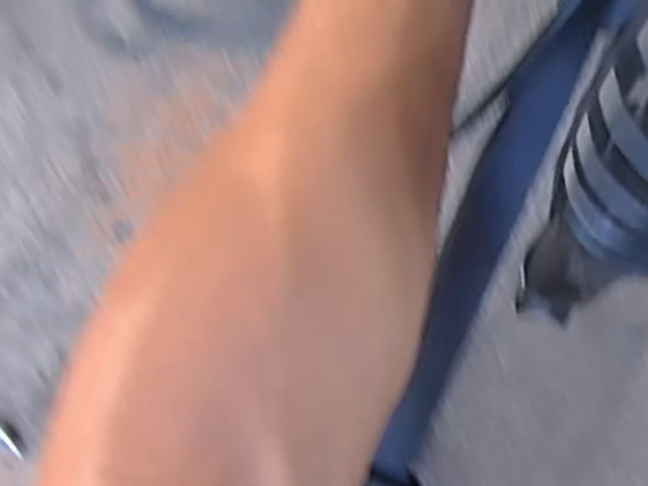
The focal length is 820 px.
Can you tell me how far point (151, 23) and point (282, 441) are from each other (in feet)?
1.70

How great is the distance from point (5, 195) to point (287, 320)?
46.3 cm

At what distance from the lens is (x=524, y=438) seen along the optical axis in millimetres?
549

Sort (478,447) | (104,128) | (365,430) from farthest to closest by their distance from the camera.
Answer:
(104,128)
(478,447)
(365,430)

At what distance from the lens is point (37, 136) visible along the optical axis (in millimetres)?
619

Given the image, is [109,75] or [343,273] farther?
[109,75]

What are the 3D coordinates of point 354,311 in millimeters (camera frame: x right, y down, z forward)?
(8, 18, 218)

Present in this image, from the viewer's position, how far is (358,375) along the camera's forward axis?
0.706 feet

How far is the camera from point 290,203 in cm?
21.7

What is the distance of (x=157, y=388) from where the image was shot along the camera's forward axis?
0.19m

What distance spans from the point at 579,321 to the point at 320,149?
15.25 inches

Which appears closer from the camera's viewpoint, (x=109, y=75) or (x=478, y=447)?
(x=478, y=447)

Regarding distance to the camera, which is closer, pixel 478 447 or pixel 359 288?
pixel 359 288

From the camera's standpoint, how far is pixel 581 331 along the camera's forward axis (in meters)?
0.56

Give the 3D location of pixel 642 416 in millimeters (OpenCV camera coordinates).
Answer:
(216, 118, 552)

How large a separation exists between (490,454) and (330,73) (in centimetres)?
37.5

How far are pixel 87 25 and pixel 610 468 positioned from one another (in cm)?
50.0

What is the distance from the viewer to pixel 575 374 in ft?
1.83

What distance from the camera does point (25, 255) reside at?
1.941 feet

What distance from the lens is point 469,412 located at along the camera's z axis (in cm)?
55.3

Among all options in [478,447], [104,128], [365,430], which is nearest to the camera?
[365,430]

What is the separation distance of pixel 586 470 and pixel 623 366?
7.6cm

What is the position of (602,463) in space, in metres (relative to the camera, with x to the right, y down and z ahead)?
(0.187, 0.148, 0.544)
